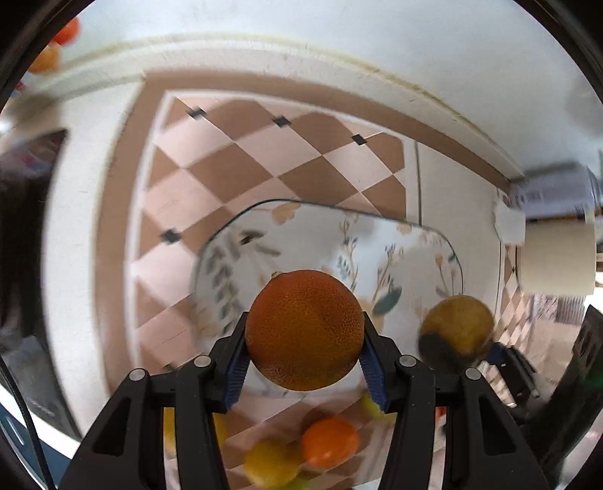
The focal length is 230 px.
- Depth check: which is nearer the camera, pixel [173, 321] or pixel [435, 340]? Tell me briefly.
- pixel [435, 340]
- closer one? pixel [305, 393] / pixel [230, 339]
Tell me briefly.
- It looks like pixel [230, 339] is nearer.
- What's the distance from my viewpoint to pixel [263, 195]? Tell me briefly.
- 0.191 m from the camera.
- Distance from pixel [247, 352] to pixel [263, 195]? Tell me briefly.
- About 0.136 m, straight-line.
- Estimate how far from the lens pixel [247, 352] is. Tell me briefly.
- Depth: 0.095 m.
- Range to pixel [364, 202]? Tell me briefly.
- Maybe 0.218 m.
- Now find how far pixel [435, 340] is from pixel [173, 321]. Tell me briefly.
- 0.203 m or so.
